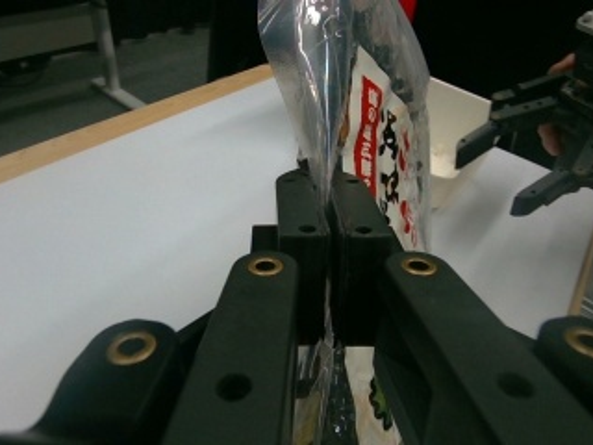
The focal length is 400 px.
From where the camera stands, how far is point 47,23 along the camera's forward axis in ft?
5.01

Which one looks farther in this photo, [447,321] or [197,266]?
[197,266]

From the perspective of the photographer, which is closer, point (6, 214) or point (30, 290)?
point (30, 290)

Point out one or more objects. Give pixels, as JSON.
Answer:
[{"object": "bag", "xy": [362, 84]}]

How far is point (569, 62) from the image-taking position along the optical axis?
0.33 meters

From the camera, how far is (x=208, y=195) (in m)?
0.43

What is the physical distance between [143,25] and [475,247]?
2411 mm

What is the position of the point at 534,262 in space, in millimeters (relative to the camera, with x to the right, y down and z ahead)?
(249, 42, 422)

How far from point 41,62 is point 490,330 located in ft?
7.75

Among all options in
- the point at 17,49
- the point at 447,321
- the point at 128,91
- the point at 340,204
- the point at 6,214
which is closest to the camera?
the point at 447,321

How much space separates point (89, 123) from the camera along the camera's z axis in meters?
1.68

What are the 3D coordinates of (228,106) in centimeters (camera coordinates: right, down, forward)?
(-9.9, -16.8, 58.4)

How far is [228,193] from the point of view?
0.44 metres

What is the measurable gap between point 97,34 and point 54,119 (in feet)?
1.31

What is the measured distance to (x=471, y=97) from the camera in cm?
49.2

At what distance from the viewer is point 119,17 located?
214.3 cm

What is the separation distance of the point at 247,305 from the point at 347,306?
0.03m

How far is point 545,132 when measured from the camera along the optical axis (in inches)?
13.38
